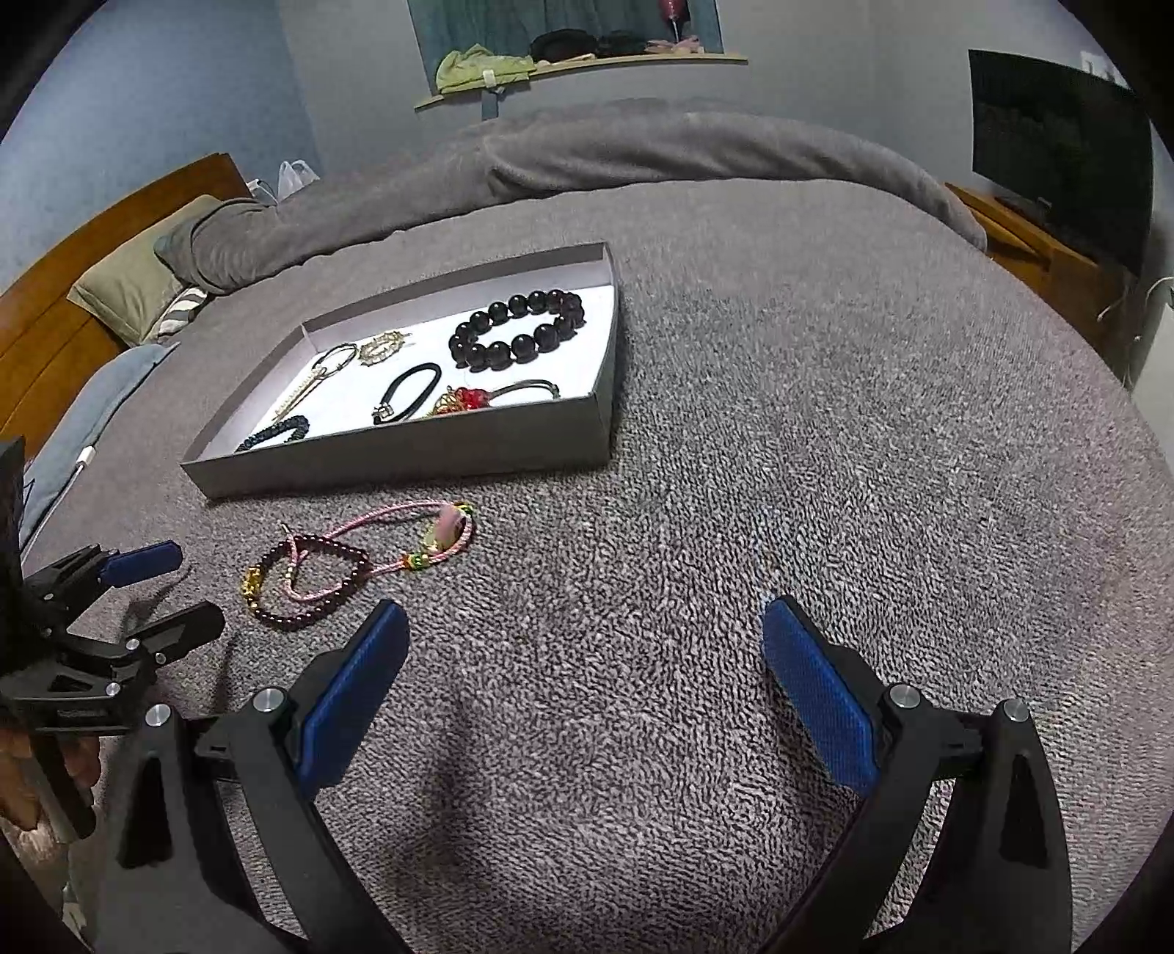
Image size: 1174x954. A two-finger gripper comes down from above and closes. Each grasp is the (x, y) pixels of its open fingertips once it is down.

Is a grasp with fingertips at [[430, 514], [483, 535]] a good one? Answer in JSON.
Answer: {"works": true}

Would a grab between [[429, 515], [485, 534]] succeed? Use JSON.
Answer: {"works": true}

